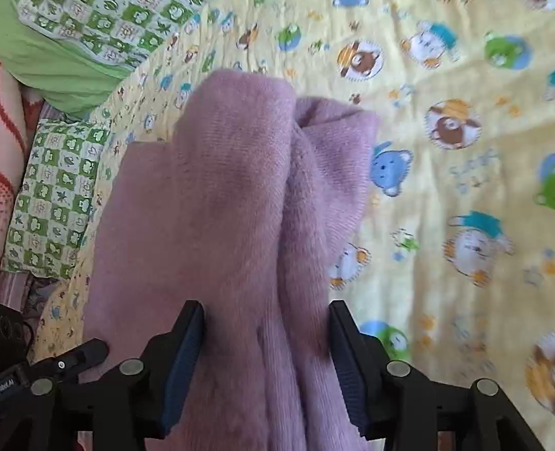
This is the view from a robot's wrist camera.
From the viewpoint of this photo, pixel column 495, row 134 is 4.9 inches away.
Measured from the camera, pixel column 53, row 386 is 2.4 inches away.
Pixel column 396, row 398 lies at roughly 2.7 inches from the camera.
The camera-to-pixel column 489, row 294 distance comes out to 4.4 inches.
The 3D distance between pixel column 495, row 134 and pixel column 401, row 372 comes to 4.9 inches.
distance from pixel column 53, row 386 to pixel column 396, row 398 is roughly 3.6 inches
